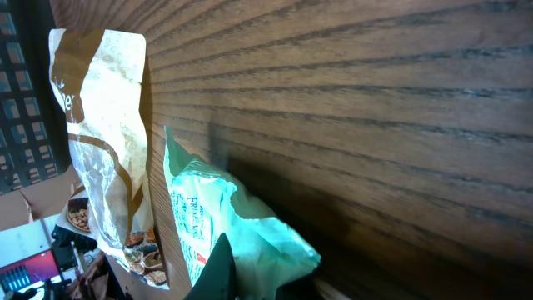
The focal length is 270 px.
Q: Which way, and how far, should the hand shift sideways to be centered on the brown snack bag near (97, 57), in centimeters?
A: left by 10.7
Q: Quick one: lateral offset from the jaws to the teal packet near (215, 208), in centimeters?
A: left by 1.6
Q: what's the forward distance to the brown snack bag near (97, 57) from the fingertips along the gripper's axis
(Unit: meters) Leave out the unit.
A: 0.107
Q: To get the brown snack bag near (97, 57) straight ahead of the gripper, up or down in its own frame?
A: up
